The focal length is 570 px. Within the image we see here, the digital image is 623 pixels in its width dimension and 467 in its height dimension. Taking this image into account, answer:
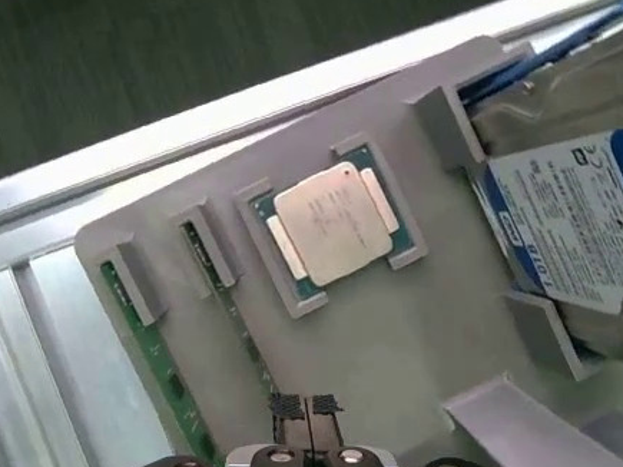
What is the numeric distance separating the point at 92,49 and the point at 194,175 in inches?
37.58

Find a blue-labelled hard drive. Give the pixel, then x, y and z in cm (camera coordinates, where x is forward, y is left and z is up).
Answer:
(606, 232), at (16.8, -8.6, 0.0)

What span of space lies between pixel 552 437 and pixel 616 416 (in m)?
0.08

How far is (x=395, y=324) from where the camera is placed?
253mm

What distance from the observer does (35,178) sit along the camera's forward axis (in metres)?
0.25

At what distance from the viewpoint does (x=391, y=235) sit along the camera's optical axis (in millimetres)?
241

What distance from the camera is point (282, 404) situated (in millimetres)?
143

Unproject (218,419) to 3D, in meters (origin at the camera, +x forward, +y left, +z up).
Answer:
(0.248, 0.041, -0.082)

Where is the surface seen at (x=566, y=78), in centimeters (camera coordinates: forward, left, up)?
(15.3, -6.8, 4.1)

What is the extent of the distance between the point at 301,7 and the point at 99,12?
1.278ft

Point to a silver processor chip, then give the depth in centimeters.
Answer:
(330,222), 23.6 centimeters

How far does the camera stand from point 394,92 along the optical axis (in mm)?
252

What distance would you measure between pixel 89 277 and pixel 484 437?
0.579 feet

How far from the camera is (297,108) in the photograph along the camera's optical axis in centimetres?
25.5

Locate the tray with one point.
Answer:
[397,361]

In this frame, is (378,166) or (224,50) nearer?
(378,166)

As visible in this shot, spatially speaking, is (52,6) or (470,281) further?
(52,6)

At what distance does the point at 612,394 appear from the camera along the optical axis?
10.33 inches

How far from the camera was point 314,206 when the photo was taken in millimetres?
235
